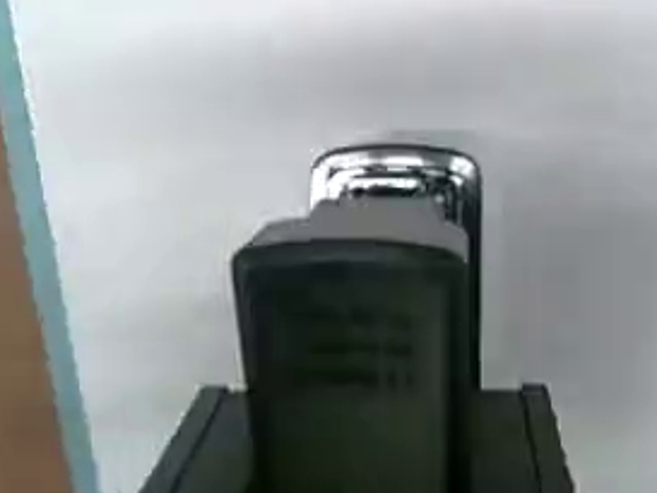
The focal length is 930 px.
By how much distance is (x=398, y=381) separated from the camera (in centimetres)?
12.3

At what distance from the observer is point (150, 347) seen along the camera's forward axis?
0.917 feet

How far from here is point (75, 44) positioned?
0.257m

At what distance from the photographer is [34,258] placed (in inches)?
10.90

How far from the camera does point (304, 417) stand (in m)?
0.127

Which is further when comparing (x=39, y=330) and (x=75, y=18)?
(x=39, y=330)

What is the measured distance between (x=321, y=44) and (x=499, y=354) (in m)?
0.101

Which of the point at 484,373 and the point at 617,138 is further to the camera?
the point at 484,373

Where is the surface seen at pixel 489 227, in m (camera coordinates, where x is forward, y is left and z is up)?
(0.258, -0.045, 0.006)

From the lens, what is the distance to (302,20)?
24.8 centimetres

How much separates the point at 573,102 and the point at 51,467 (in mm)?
187

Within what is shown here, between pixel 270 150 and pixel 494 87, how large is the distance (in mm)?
64

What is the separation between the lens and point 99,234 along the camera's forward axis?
27.2 centimetres

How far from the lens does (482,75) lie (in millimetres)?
246

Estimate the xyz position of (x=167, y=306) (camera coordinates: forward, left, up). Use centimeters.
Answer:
(27.5, 4.5, -1.6)

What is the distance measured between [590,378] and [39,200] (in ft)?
0.539

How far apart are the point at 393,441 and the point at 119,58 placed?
165 mm

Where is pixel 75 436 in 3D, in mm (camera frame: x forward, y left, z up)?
(290, 73, -55)

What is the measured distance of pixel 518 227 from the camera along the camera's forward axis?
10.11 inches

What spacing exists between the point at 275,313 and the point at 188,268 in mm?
153

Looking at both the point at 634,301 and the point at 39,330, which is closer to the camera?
the point at 634,301
